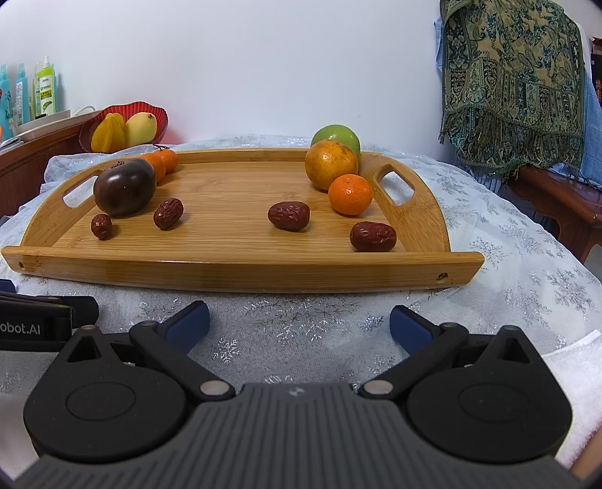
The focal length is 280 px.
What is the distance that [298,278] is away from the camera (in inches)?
5.93

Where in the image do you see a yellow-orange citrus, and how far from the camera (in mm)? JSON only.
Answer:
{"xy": [331, 164], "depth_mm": 246}

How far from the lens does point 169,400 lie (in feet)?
0.159

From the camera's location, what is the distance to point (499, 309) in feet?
0.488

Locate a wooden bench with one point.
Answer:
(564,199)

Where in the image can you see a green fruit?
[337, 137]

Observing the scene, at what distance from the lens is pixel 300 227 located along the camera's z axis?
0.200 meters

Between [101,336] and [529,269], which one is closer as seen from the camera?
[101,336]

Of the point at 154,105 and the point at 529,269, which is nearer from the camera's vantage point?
the point at 529,269

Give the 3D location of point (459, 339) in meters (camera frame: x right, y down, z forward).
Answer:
(0.051, 0.031, 0.073)

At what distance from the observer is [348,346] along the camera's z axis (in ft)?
0.432

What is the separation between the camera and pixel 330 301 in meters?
0.157

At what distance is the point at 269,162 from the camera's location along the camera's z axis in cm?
35.1

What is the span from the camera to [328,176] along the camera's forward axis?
0.818ft

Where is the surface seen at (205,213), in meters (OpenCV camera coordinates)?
(-0.079, -0.023, 0.229)

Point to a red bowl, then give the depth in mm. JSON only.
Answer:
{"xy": [162, 113], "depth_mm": 548}

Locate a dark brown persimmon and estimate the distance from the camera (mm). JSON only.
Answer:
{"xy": [125, 187], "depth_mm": 204}

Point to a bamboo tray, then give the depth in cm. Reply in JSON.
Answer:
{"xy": [241, 269], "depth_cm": 14.6}

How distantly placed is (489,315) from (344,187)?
0.146 meters

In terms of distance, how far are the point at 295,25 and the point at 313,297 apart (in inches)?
26.05

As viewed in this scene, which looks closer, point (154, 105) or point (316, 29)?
point (316, 29)

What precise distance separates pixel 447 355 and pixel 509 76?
783mm
